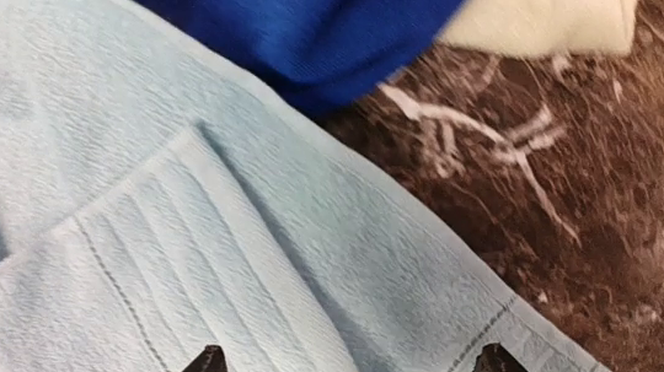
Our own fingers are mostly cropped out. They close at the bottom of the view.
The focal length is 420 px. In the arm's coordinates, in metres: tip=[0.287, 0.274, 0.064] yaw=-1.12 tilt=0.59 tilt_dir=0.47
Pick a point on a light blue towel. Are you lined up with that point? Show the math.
Light blue towel: pixel (161, 213)
Where the gripper would land: (356, 315)
Gap right in the image ≈ -0.079 m
Gap up in the image ≈ 0.038 m
Image right, in the arm's axes = (cos(yaw), sin(yaw)) = (cos(-1.12), sin(-1.12)) = (0.436, -0.900)
Image up, in the arm's axes = (-sin(yaw), cos(yaw)) = (0.900, 0.436)
Move = gap right × image right + gap up × image up = -0.079 × (0.436, -0.900) + 0.038 × (0.900, 0.436) = (0.000, 0.088) m
Target = tip + move = (0.287, 0.274) + (0.000, 0.088) = (0.287, 0.362) m
Distance to move = √(0.000² + 0.088²) = 0.088 m
Lined up (within 0.02 m)? 0.088 ≥ 0.02, so no
